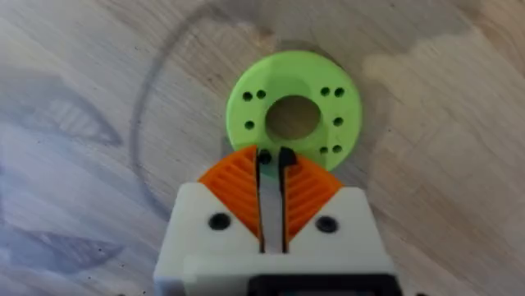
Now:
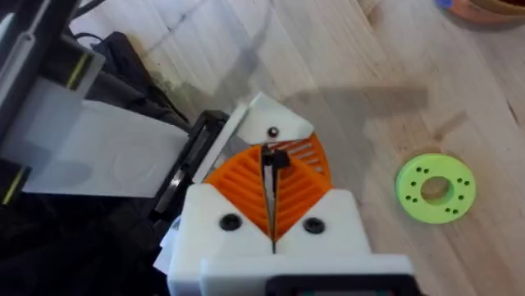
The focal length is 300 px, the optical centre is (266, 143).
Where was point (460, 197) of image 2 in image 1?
[337, 122]
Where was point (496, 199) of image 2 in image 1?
[403, 98]
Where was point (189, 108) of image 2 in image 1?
out of view
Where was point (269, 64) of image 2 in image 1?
out of view
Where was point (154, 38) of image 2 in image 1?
out of view
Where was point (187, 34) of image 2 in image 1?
out of view
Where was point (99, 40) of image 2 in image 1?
out of view
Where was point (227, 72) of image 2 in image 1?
out of view
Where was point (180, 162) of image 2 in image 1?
out of view
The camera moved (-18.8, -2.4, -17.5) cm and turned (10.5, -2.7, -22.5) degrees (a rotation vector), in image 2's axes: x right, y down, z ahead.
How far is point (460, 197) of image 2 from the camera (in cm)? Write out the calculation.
In image 1: (337, 122)
Lens distortion: small
Without the rotation = (337, 122) rotated by (-10.5, 2.7, 22.5) degrees = (345, 208)
Parallax in x = 345 − 460 = -115 px
Pixels from centre = 345 − 266 = 79 px
Depth = (focal length × move right − pixels from centre × move ahead) / parallax = (300 × (-18.8) − 79 × (-17.5)) / (-115) = (-5640 − (-1382.5)) / (-115) = -4257.5 / (-115) = 37.0 cm
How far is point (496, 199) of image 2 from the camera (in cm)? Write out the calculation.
In image 1: (403, 98)
Lens distortion: small
Without the rotation = (403, 98) rotated by (-10.5, 2.7, 22.5) degrees = (417, 212)
Parallax in x = 417 − 496 = -79 px
Pixels from centre = 417 − 266 = 151 px
Depth = (focal length × move right − pixels from centre × move ahead) / parallax = (300 × (-18.8) − 151 × (-17.5)) / (-79) = (-5640 − (-2642.5)) / (-79) = -2997.5 / (-79) = 37.9 cm
